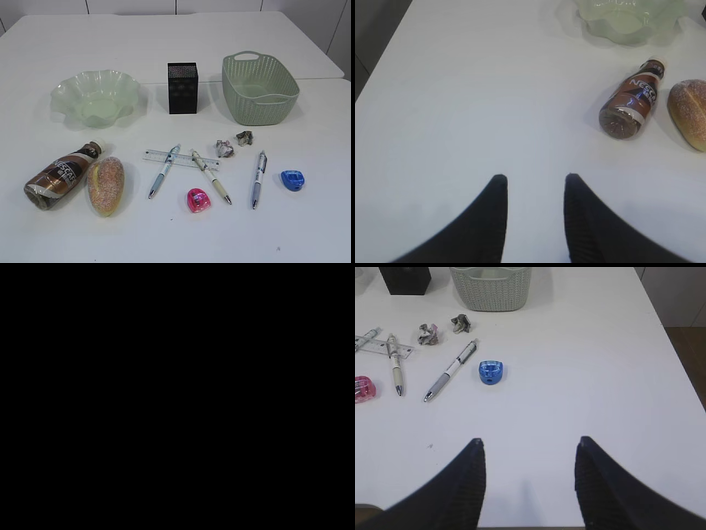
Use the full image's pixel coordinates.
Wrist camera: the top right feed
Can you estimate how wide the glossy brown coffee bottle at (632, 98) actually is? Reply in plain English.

To fit around the glossy brown coffee bottle at (632, 98), the fingers should spread 5.5 cm.

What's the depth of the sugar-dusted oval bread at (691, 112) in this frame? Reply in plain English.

The sugar-dusted oval bread at (691, 112) appears at a camera distance of 36.3 cm.

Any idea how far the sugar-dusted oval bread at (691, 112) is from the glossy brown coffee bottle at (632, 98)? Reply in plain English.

Measured in 3D, the distance from the sugar-dusted oval bread at (691, 112) to the glossy brown coffee bottle at (632, 98) is 7.9 cm.

